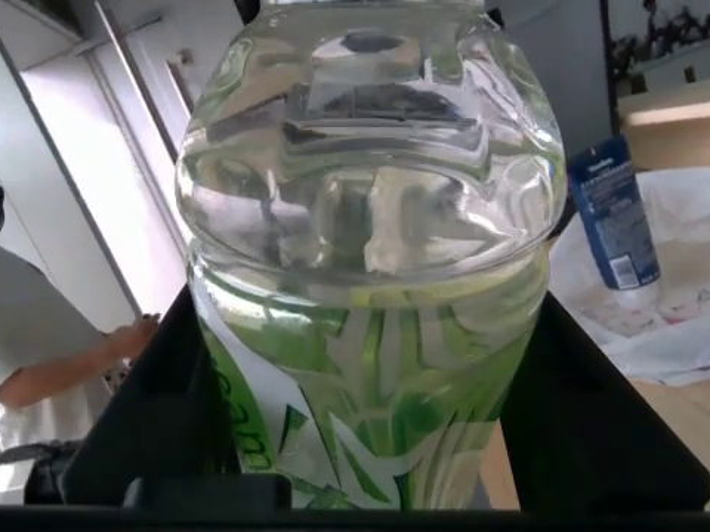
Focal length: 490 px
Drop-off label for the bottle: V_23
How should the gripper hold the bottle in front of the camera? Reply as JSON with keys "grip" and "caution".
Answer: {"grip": "close on both sides evenly with moderate force", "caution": "it looks like thin clear plastic, so don't squeeze hard enough to dent it"}
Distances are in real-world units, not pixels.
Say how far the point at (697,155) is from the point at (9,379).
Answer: The vector from the point at (697,155) to the point at (9,379) has a length of 134.7 cm.
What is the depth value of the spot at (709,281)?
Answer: The camera is separated from the spot at (709,281) by 58.0 cm.
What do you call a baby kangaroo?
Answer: A joey
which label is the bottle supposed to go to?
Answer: The bottle should go to label V_23.
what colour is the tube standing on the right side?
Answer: The tube is dark blue with a white cap.
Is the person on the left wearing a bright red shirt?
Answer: No, the person's shirt is grey, not red.
